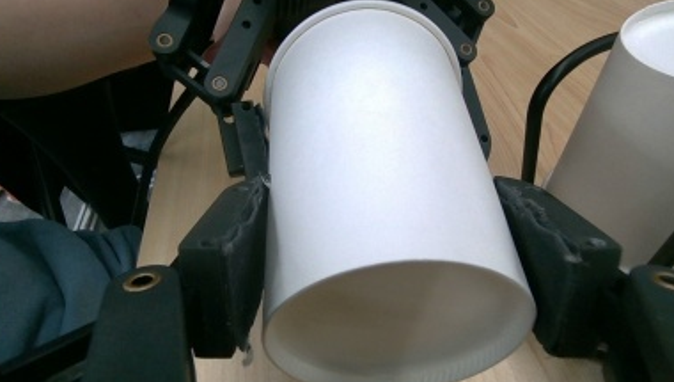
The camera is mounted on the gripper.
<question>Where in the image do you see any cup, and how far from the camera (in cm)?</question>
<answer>(x=382, y=219), 6.6 cm</answer>
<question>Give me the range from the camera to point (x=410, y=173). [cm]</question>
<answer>Roughly 7.1 cm.</answer>
